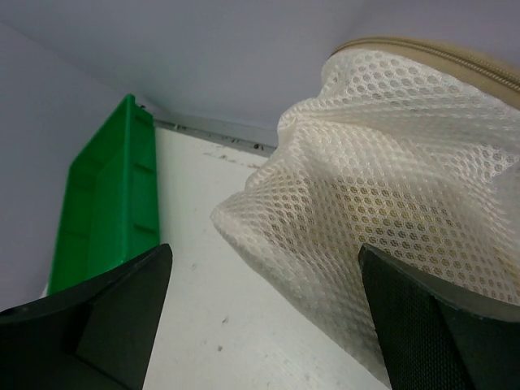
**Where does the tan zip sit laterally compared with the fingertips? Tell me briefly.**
Probably 9.9 cm right.

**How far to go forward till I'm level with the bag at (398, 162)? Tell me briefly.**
2.9 cm or so.

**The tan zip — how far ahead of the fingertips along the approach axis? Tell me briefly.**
4.6 cm along the approach axis.

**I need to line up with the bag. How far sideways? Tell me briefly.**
6.4 cm right, roughly.

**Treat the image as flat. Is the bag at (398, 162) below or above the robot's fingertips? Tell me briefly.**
The bag at (398, 162) appears above the robot's fingertips in the image.

